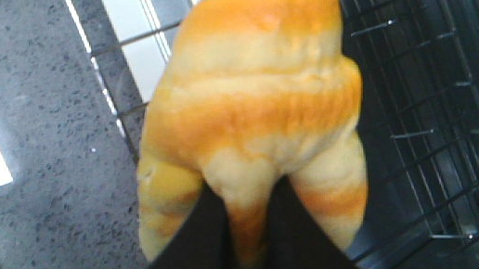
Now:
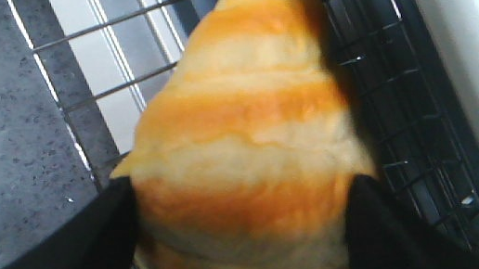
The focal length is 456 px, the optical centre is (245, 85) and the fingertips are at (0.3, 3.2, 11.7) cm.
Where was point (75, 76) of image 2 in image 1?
[102, 26]
